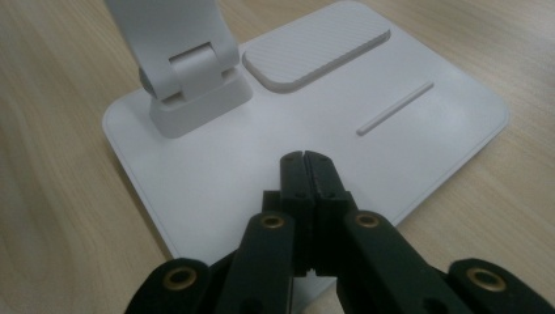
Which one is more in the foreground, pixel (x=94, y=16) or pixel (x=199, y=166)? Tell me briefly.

Pixel (x=199, y=166) is nearer.

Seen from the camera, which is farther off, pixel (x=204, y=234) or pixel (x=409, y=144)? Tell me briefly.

Pixel (x=409, y=144), it's more distant.

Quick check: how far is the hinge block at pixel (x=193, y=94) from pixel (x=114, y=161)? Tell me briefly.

About 0.059 meters.

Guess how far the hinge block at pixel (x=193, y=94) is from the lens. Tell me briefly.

0.117 meters.

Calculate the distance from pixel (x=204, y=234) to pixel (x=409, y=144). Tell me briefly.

My estimate is 0.096 meters.

